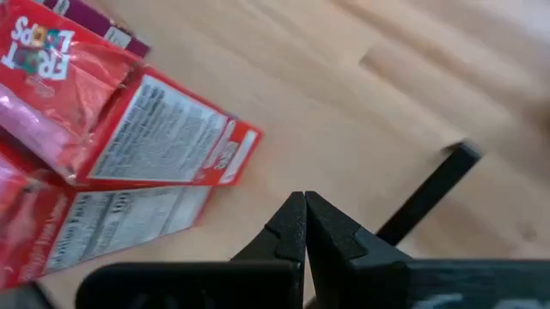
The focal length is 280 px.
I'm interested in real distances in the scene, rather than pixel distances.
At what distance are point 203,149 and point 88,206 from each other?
0.167 feet

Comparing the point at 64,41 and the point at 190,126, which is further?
the point at 190,126

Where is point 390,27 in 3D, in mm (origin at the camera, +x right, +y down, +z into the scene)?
(130, -148, 321)

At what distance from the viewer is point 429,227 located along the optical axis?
29.0 cm

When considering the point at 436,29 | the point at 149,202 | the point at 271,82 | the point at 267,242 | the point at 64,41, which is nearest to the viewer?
the point at 267,242

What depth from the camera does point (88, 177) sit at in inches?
3.29

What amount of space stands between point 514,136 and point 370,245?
12.09 inches

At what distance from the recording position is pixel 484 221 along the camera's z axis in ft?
0.907

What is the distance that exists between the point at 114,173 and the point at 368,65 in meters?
0.302

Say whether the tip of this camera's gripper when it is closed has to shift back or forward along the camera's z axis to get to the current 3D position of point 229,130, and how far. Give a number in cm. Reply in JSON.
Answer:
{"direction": "forward", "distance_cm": 3.7}

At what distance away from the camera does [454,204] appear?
11.22 inches

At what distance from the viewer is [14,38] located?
0.300 feet

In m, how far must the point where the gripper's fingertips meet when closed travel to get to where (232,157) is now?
0.071

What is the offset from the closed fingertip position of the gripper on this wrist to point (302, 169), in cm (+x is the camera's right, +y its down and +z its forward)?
(0.6, -0.9, 7.8)

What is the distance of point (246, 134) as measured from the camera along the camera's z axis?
168 mm

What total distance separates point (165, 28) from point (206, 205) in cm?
14.9

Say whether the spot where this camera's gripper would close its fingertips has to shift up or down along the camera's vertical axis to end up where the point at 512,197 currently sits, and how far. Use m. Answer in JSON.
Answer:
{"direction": "down", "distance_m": 0.024}

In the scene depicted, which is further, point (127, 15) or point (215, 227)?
point (127, 15)

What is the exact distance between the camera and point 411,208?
13.7 centimetres

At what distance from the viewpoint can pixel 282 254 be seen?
0.060 m

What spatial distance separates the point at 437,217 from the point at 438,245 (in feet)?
0.093

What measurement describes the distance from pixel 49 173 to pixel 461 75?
0.353 m

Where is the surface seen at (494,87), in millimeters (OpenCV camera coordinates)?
(225, -71, 288)

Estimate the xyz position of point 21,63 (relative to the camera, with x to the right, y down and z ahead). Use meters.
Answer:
(-0.083, -0.030, 0.089)

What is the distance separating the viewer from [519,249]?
0.874 feet

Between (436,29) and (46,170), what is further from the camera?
(436,29)

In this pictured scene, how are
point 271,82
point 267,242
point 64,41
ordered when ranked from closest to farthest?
point 267,242, point 64,41, point 271,82
